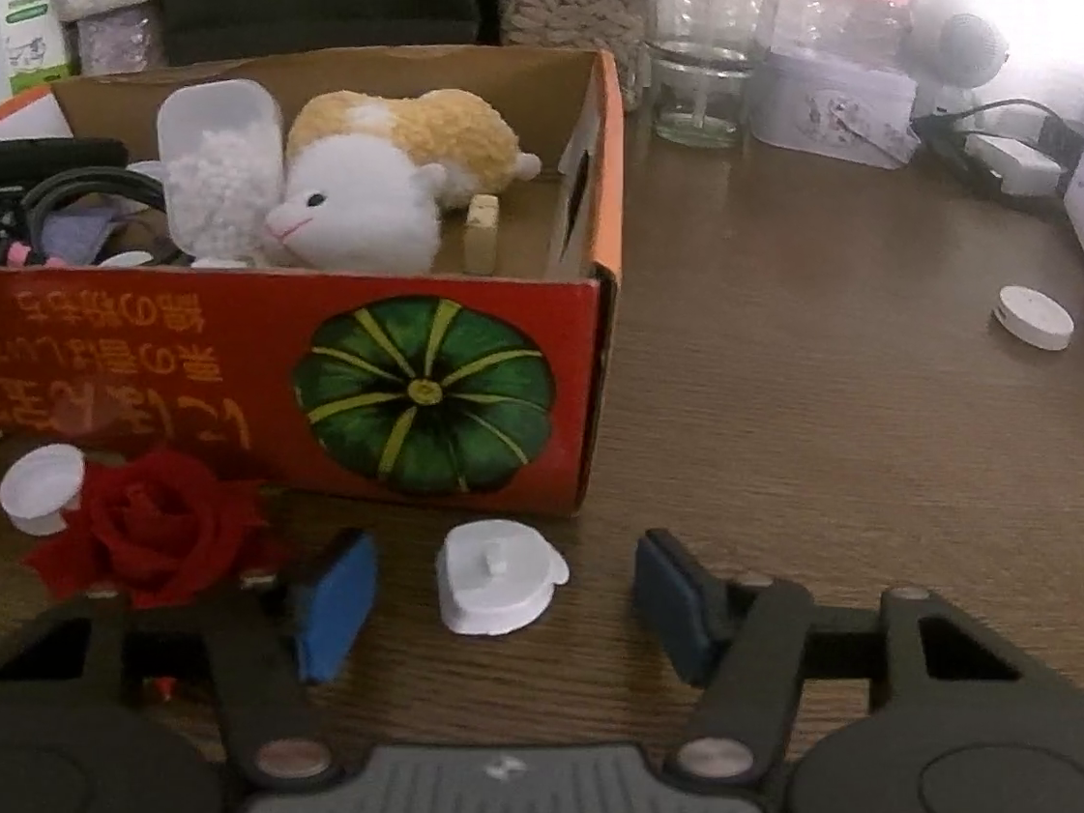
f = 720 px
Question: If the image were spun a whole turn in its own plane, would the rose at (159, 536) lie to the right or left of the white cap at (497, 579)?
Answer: left

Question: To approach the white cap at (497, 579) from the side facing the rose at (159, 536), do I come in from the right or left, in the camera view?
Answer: left

